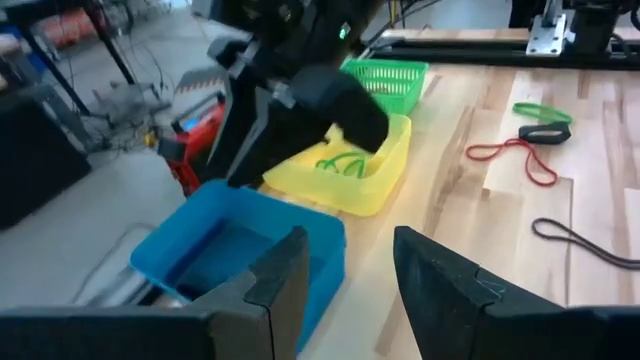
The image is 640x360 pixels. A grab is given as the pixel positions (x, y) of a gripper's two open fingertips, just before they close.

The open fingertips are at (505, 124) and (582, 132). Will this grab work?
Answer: No

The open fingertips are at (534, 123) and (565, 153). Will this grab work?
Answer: Yes

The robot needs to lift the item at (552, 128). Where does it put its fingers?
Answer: [[504, 133], [584, 141]]

